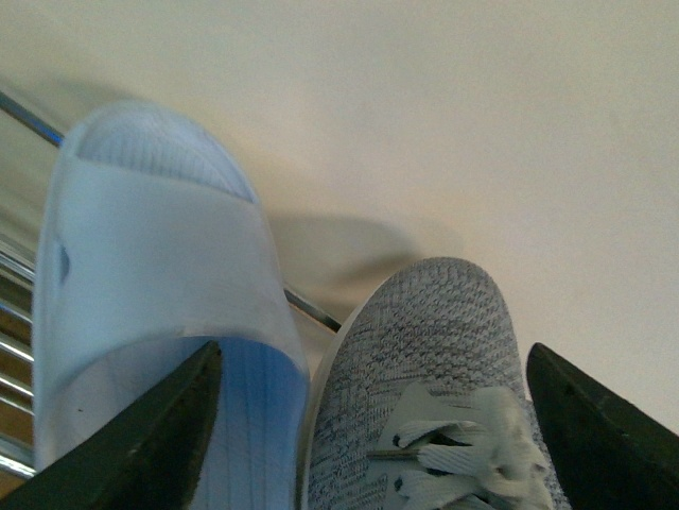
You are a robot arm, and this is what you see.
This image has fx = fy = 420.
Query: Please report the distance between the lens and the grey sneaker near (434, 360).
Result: 159 millimeters
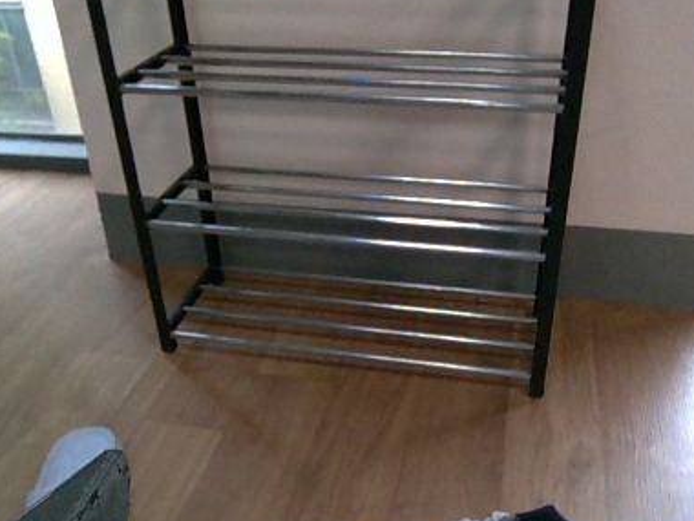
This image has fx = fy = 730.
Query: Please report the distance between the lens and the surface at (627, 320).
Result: 1015 millimeters
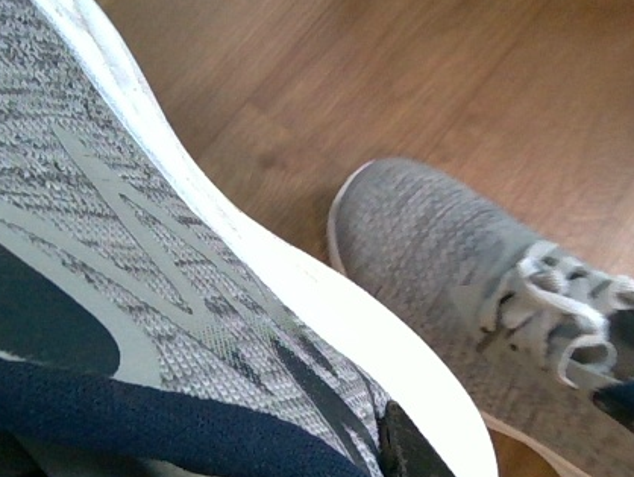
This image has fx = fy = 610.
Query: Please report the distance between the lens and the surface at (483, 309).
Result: 260 millimeters
